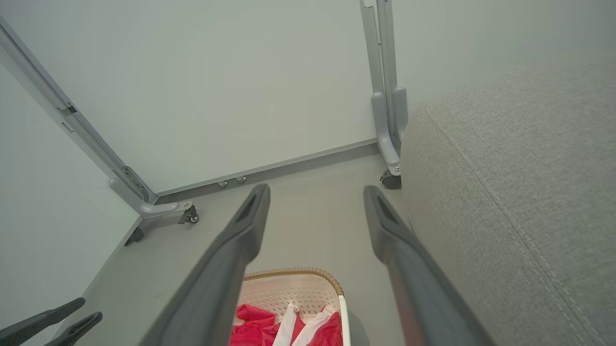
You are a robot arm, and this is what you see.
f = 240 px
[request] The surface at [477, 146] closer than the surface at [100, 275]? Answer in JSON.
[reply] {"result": true}
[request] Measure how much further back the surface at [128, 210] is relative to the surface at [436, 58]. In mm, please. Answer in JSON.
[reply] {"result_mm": 159}
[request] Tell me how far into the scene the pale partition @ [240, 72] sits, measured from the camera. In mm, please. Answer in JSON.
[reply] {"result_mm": 703}
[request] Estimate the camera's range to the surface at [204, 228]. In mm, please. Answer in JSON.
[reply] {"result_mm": 838}
